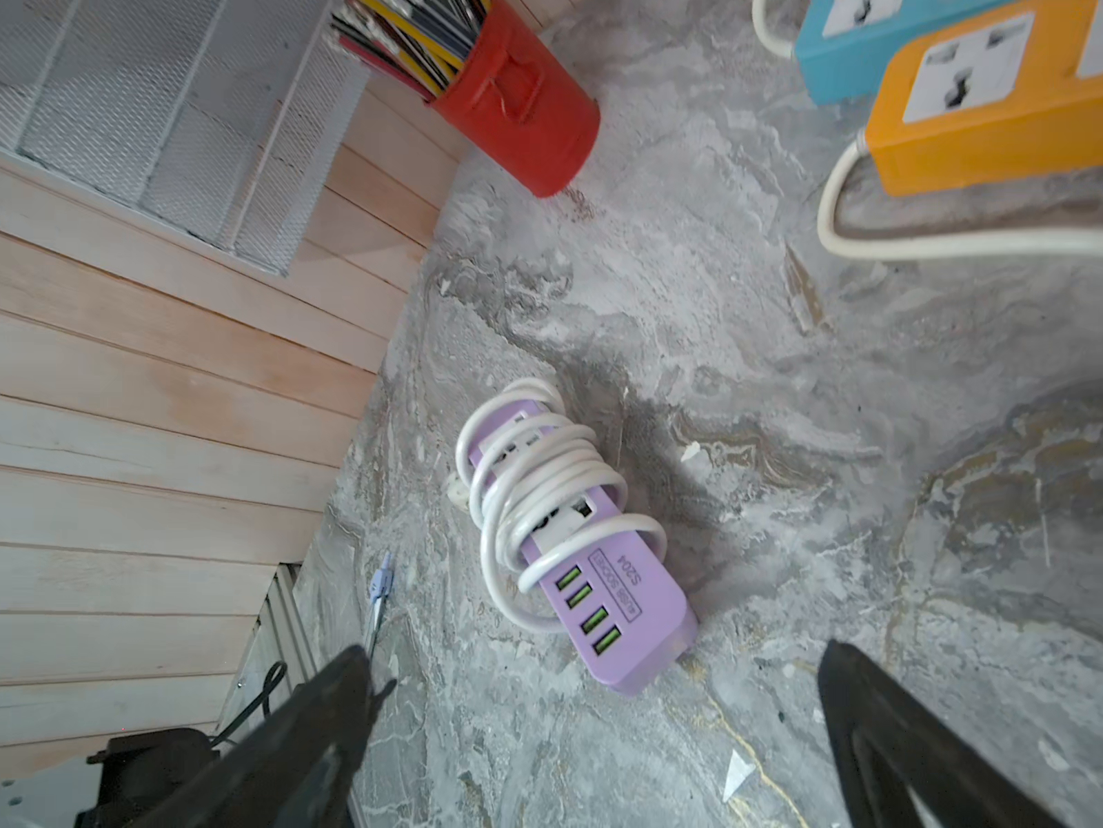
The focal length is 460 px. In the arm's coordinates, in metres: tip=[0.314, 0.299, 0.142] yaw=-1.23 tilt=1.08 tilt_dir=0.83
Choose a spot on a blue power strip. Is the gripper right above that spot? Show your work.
Blue power strip: at (843, 61)
Where the gripper would land: (821, 656)
Offset right in the image ~ 0.065 m
Offset up in the image ~ 0.237 m
Image right, in the arm's axes = (cos(yaw), sin(yaw)) = (cos(-1.23), sin(-1.23)) = (0.334, -0.942)
Image up, in the arm's axes = (-sin(yaw), cos(yaw)) = (0.942, 0.334)
Move = offset right * image right + offset up * image up = 0.065 * (0.334, -0.942) + 0.237 * (0.942, 0.334) = (0.245, 0.018) m
New position = tip + move = (0.314, 0.299) + (0.245, 0.018) = (0.559, 0.317) m
Length of the move = sqrt(0.245**2 + 0.018**2) = 0.246 m
Lined up (within 0.02 m)? 0.246 >= 0.02, so no
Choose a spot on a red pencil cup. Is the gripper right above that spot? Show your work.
Red pencil cup: at (516, 105)
Where the gripper would land: (821, 656)
Offset right in the image ~ -0.130 m
Offset up in the image ~ 0.343 m
Image right, in the arm's axes = (cos(yaw), sin(yaw)) = (cos(-1.23), sin(-1.23)) = (0.334, -0.942)
Image up, in the arm's axes = (-sin(yaw), cos(yaw)) = (0.942, 0.334)
Move = offset right * image right + offset up * image up = -0.130 * (0.334, -0.942) + 0.343 * (0.942, 0.334) = (0.280, 0.237) m
New position = tip + move = (0.314, 0.299) + (0.280, 0.237) = (0.594, 0.536) m
Length of the move = sqrt(0.280**2 + 0.237**2) = 0.367 m
Lined up (within 0.02 m)? 0.367 >= 0.02, so no
